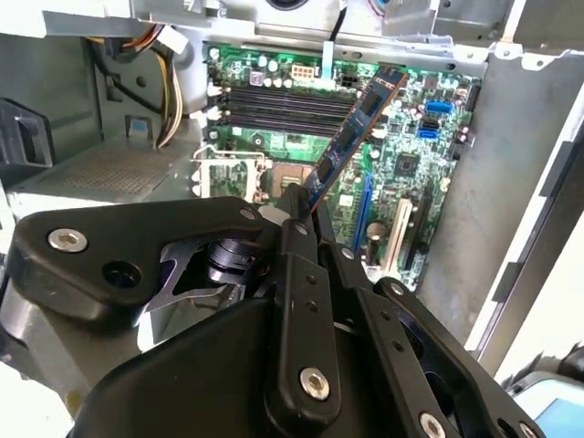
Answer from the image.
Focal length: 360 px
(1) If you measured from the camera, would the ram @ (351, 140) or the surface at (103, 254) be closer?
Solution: surface at (103, 254)
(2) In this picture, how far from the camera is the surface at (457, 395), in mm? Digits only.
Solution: 88
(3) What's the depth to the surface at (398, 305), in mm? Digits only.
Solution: 109
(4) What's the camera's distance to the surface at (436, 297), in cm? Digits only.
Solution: 37.2
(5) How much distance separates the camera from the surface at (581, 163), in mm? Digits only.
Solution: 190
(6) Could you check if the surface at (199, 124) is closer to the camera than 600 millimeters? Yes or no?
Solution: yes
